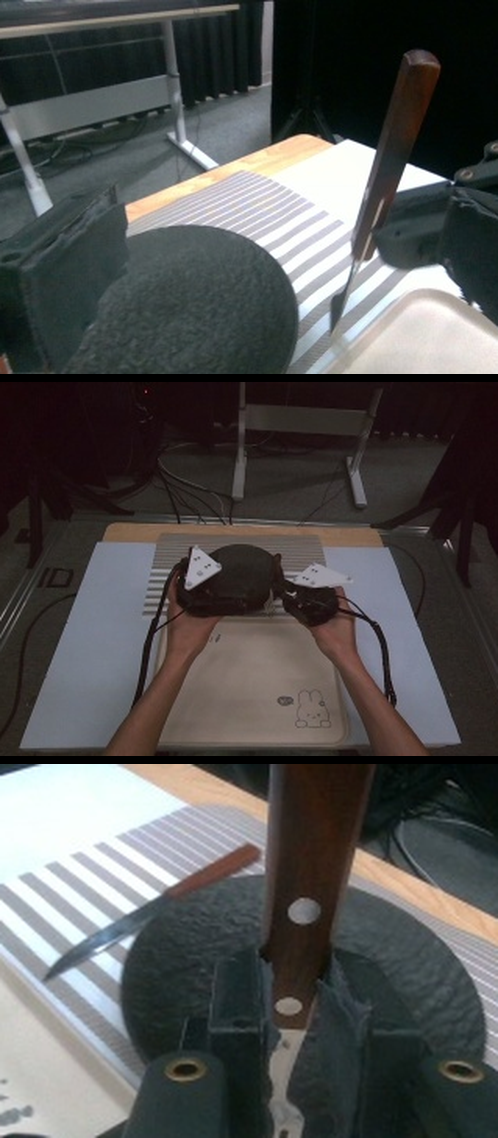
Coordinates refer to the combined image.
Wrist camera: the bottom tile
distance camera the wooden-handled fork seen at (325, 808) 68 millimeters
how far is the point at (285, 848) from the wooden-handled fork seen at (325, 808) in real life 8 millimeters
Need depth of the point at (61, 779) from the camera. 500 millimeters
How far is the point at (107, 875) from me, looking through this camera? 387 millimeters
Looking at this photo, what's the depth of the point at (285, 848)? 72 millimeters
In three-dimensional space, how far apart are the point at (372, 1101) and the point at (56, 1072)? 220 millimeters
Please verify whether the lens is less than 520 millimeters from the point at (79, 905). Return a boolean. true
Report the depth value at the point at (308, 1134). 224 millimeters
